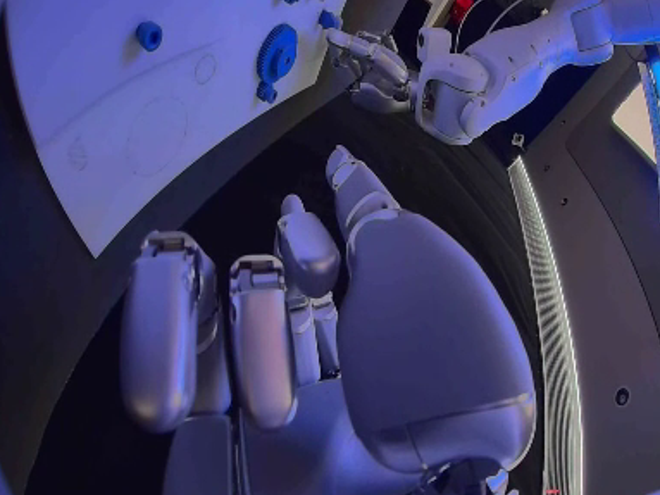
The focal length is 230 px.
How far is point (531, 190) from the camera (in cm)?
207.9
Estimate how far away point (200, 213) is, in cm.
29.0
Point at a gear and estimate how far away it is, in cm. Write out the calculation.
Pixel: (274, 54)
Edges: (264, 81), (291, 27)
Span in pixels = √((291 − 264)² + (81 − 27)²) = 60 px
True span ≈ 5.9 cm
Distance from the camera = focal length × true span / span in pixels = 230 × 5.9 / 60 = 22.6 cm
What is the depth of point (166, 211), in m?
0.215
